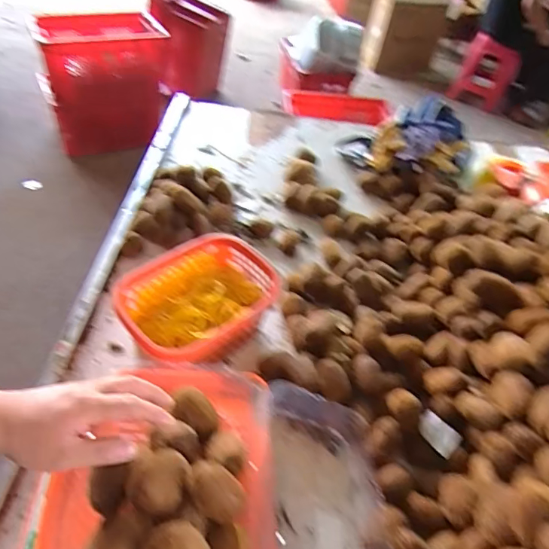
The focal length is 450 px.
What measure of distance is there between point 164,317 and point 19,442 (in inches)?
13.01

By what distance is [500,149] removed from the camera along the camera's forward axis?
1420mm

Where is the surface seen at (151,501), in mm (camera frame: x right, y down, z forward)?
(-110, 203, 394)

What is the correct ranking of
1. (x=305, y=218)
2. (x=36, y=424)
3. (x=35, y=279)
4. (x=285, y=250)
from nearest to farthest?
(x=36, y=424) → (x=285, y=250) → (x=305, y=218) → (x=35, y=279)

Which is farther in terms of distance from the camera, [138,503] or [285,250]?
[285,250]

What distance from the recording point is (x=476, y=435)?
610 millimetres

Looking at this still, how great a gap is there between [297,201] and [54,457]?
0.767m

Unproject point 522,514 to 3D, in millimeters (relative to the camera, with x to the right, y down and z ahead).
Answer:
(263, 256, 501)

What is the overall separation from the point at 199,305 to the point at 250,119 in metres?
0.777

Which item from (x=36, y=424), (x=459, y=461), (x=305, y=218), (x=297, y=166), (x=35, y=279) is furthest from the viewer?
(x=35, y=279)

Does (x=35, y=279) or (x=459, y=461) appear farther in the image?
(x=35, y=279)

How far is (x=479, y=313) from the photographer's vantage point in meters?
0.703

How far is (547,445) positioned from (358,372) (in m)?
0.241

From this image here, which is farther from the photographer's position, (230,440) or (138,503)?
(230,440)

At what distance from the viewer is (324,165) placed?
46.97 inches

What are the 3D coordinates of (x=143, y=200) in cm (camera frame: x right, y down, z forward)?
(-28.2, -15.9, 93.5)

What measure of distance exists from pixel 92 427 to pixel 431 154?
98.5 centimetres

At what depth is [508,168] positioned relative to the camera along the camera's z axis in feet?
4.132

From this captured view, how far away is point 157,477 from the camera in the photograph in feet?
1.335

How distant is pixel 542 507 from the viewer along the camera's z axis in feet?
1.612

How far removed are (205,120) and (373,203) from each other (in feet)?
1.819

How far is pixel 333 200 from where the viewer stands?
101.1cm

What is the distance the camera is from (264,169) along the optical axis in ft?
3.822
